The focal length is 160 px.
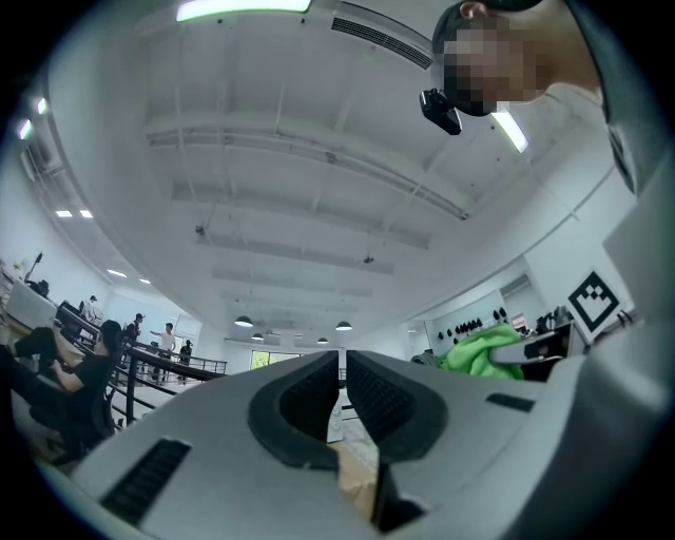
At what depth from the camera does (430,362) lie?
3.399 feet

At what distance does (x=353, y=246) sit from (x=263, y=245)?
83.67 inches

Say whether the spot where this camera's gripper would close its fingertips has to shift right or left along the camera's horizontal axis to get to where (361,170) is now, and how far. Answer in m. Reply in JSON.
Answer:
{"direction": "right", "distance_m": 0.315}

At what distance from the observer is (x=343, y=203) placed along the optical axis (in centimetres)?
269.8

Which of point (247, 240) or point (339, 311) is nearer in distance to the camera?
point (247, 240)

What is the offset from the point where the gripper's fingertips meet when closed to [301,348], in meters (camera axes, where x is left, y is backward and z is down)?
(1.564, -6.015, 3.254)

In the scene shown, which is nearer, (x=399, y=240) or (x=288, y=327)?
(x=399, y=240)

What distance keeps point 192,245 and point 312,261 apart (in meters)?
3.040

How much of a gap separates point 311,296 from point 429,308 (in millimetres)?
3513

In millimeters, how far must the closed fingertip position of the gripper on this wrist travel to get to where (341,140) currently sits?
2307

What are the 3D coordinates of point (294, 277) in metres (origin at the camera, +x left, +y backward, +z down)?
(1.248, -4.435, 0.244)

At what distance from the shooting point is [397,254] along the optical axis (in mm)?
3929

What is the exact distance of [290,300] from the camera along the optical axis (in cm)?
528.4

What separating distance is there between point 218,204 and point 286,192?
1316mm

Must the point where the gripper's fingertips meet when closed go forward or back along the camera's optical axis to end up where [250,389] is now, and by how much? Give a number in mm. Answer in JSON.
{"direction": "back", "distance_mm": 55}

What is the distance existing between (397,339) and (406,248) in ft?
9.050

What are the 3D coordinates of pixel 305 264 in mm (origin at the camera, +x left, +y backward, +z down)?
(850, -4015, -134)

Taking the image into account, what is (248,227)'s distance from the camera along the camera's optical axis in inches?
118.27

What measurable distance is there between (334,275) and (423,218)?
2.676 meters

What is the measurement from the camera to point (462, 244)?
2779 millimetres

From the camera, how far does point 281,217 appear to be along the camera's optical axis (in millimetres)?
2912

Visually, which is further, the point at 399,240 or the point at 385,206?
the point at 399,240

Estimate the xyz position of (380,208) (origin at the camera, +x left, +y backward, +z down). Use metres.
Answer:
(-0.777, -2.800, -1.142)

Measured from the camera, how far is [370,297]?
5.432 meters

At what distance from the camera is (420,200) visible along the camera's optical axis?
7.968 ft

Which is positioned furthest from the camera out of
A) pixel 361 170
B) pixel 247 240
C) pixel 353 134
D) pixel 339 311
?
pixel 339 311

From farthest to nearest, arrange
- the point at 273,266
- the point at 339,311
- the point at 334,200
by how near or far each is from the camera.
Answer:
the point at 339,311
the point at 273,266
the point at 334,200
